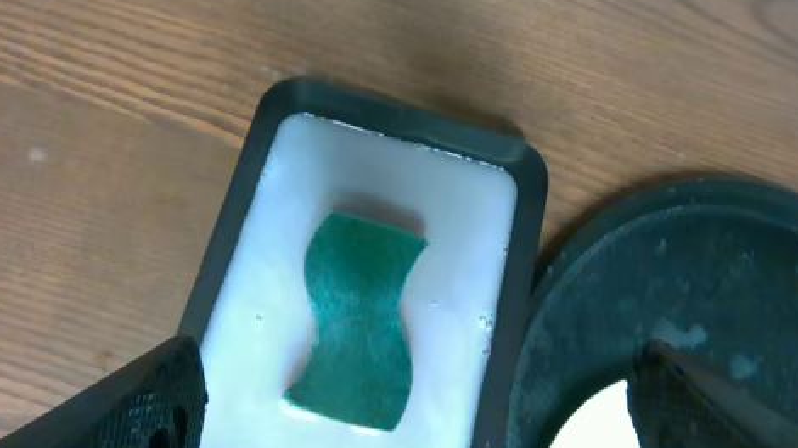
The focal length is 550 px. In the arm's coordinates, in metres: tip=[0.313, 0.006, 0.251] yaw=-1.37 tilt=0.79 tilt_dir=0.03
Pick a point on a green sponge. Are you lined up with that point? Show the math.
Green sponge: at (352, 389)
Going straight down, the gripper lands at: (343, 358)
Error right in the picture ≈ 0.006 m
Error up in the picture ≈ -0.016 m
Picture right, in the arm's axes = (cos(yaw), sin(yaw)) = (cos(-1.37), sin(-1.37)) = (0.199, -0.980)
Picture up, in the arm's axes = (-sin(yaw), cos(yaw)) = (0.980, 0.199)
Move = error right × picture right + error up × picture up = 0.006 × (0.199, -0.980) + (-0.016) × (0.980, 0.199) = (-0.014, -0.009) m
Target = tip + move = (0.313, 0.006) + (-0.014, -0.009) = (0.299, -0.003) m
Length of the move = √((-0.014)² + (-0.009)²) = 0.017 m
Lined up (within 0.02 m)? 0.017 < 0.02, so yes
